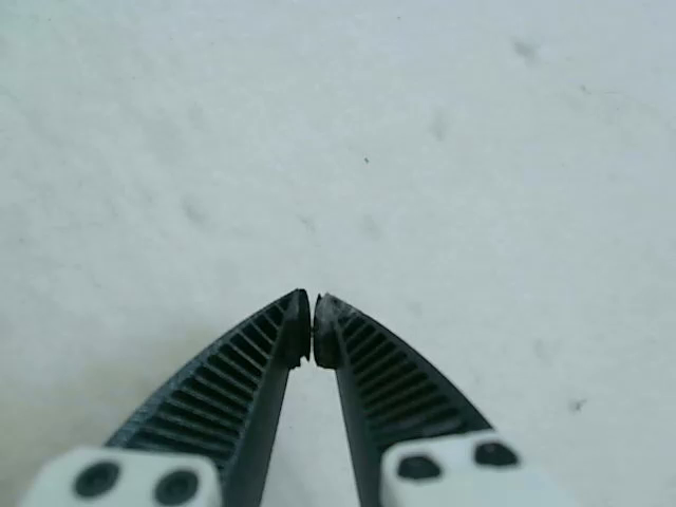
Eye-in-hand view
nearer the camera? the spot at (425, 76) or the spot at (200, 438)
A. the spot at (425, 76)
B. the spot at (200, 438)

B. the spot at (200, 438)

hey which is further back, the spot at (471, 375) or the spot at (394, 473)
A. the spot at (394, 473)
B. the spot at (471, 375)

B. the spot at (471, 375)

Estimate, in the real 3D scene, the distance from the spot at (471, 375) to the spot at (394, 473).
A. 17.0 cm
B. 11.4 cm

B. 11.4 cm

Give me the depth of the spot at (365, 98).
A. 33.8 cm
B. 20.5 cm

B. 20.5 cm

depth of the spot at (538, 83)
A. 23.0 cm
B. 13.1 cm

A. 23.0 cm

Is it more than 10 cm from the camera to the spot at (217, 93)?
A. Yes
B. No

A. Yes

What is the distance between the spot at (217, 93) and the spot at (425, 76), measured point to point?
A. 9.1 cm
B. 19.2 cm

A. 9.1 cm

